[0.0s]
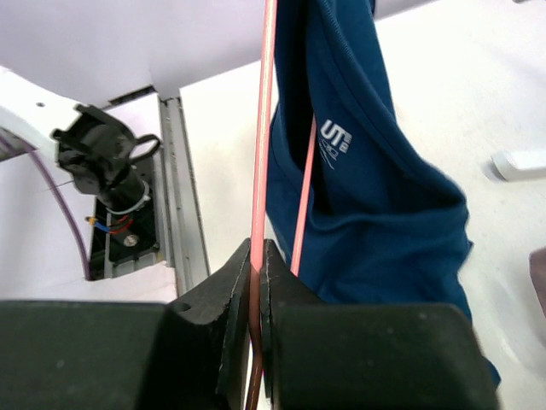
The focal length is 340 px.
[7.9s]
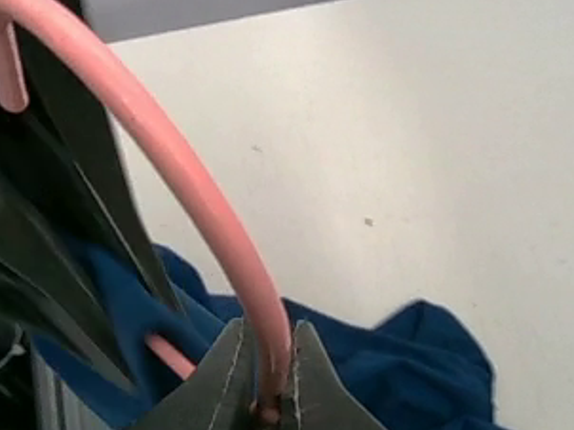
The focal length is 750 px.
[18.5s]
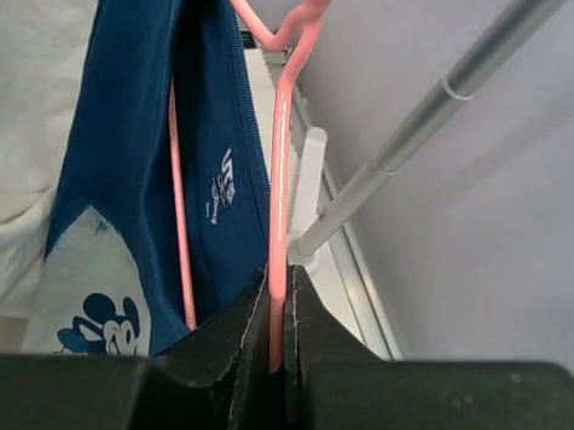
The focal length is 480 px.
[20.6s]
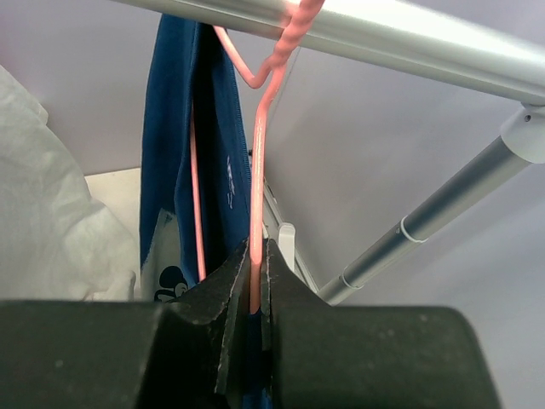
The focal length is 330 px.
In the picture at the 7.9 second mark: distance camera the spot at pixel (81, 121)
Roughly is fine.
Looks like 0.18 m.
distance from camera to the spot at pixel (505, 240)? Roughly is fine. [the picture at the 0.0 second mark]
Maybe 0.35 m.
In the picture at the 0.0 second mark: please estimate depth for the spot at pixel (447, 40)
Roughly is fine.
I'd estimate 0.59 m.
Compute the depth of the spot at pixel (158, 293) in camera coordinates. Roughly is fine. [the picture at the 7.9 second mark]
It's about 0.19 m away.
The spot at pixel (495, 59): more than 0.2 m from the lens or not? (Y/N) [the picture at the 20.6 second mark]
N
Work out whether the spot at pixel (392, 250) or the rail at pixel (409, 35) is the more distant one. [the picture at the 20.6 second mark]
The spot at pixel (392, 250) is further.
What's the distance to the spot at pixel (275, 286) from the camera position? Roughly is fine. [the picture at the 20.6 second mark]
Estimated at 0.09 m.
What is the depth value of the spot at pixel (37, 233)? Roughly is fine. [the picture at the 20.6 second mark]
Depth: 0.32 m.
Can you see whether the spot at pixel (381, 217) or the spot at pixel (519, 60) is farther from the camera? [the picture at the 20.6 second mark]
The spot at pixel (381, 217) is further.
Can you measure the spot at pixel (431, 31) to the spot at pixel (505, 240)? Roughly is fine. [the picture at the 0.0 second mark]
roughly 0.46 m
